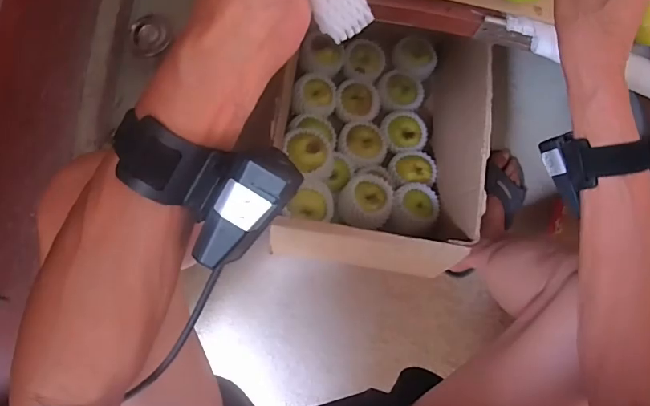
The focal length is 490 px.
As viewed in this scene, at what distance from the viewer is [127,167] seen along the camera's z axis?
0.232 metres

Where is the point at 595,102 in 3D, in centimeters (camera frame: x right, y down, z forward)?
(17.9, -7.1, 28.9)

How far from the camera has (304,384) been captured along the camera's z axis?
0.775 meters

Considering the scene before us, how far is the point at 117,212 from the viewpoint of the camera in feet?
0.778

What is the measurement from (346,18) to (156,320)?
209mm

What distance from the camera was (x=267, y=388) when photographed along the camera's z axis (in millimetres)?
763

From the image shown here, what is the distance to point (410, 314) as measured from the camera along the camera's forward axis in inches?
32.48

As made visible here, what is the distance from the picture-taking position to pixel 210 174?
24.8 centimetres

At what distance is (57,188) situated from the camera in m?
0.297

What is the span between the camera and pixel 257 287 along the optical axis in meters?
0.795

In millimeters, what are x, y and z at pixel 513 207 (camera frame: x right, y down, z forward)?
(325, 4, 809)

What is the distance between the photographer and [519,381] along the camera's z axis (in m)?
0.383

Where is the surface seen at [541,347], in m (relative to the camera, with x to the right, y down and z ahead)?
(0.188, 0.121, 0.384)

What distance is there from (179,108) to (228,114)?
0.027 m
